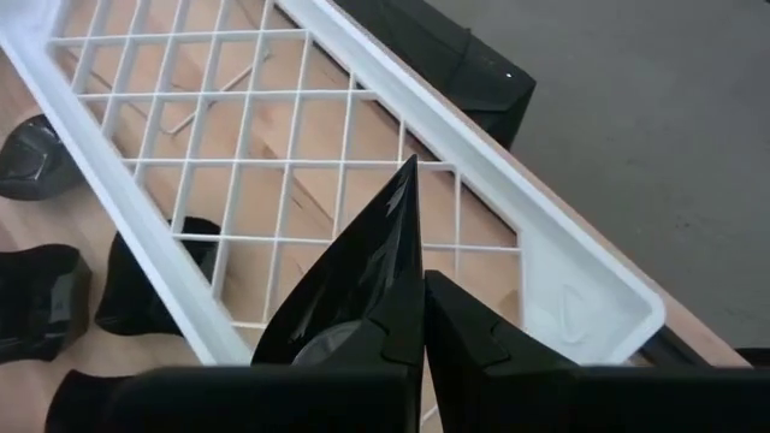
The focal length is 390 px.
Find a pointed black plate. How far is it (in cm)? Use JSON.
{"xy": [43, 271], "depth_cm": 31.5}
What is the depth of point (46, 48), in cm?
20.5
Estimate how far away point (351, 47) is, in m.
0.182
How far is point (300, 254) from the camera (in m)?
0.317
